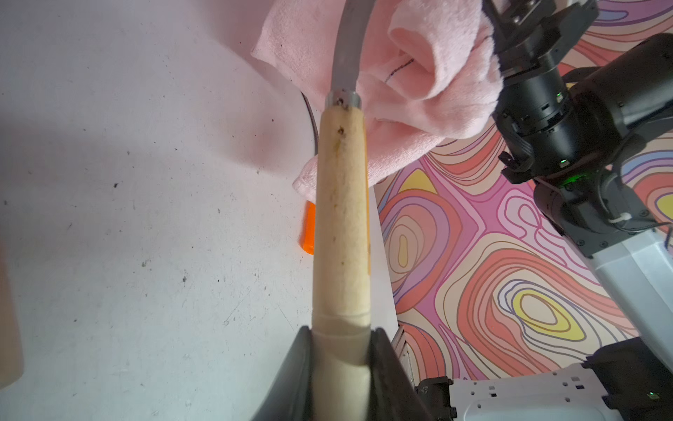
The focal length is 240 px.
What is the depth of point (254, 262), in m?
0.259
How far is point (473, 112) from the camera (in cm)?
18.7
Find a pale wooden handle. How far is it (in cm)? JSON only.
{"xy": [342, 301], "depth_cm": 7.7}
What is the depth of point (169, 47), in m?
0.219
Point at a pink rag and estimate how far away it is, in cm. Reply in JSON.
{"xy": [431, 79], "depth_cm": 17.4}
